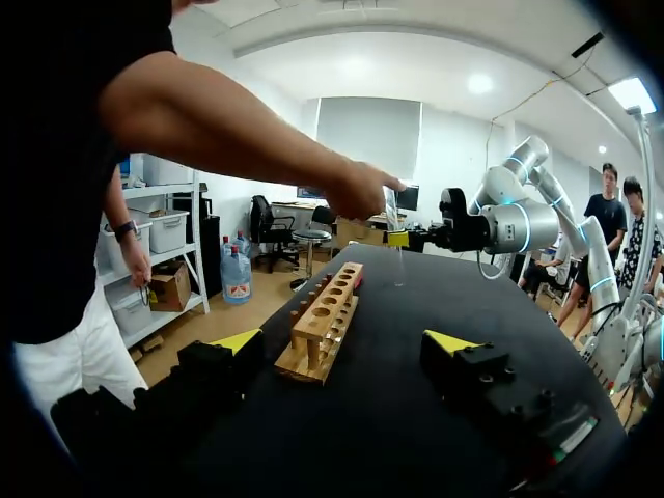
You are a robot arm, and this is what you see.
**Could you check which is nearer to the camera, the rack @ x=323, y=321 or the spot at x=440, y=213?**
the rack @ x=323, y=321

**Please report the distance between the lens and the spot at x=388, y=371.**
0.27 metres

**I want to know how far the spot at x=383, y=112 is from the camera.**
2.48 metres

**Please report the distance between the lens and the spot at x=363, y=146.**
2.73 metres

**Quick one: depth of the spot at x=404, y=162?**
2.61 metres

